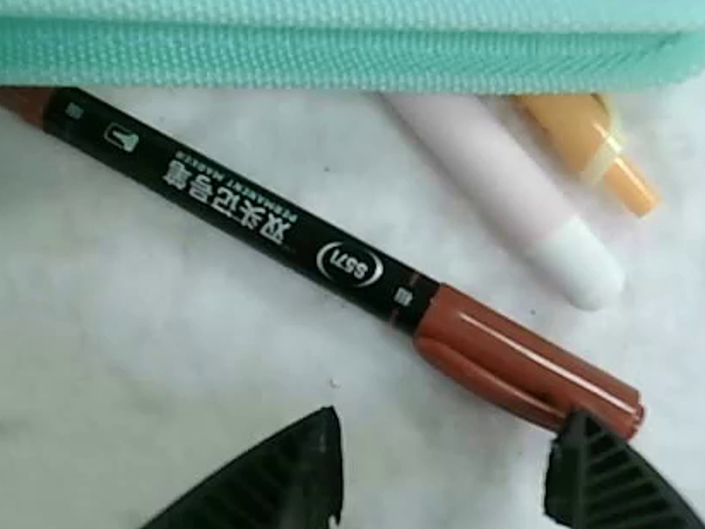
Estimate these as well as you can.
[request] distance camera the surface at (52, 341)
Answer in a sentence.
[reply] The camera depth at the surface at (52, 341) is 14 cm.
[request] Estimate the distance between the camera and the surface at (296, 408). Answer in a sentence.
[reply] Looking through the camera, the surface at (296, 408) is about 14 cm away.
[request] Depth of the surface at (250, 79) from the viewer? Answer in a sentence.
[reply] The surface at (250, 79) lies at roughly 13 cm from the camera.
